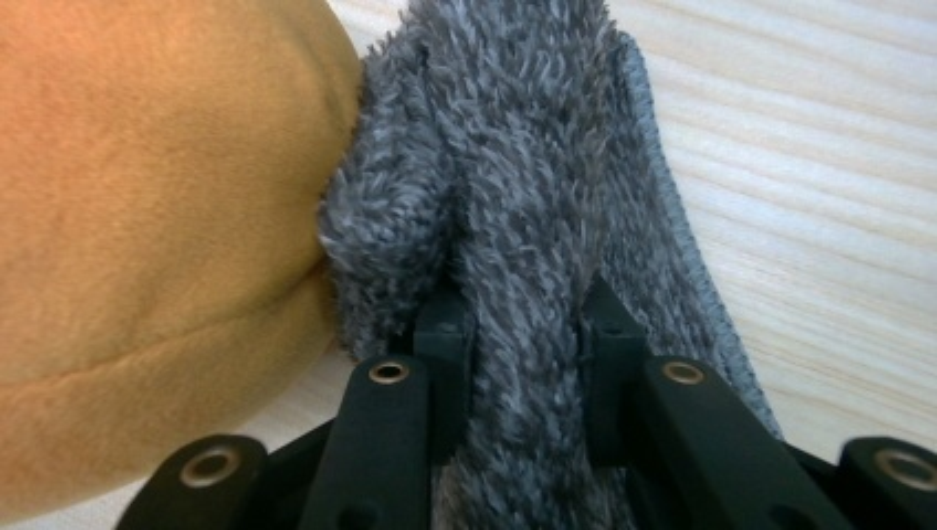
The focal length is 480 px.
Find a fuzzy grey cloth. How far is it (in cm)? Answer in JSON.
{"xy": [502, 188], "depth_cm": 7.9}
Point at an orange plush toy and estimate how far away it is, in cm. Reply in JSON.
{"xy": [180, 102], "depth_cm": 7.9}
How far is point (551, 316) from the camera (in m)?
0.077
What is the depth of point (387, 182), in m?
0.078
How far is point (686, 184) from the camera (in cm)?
13.0
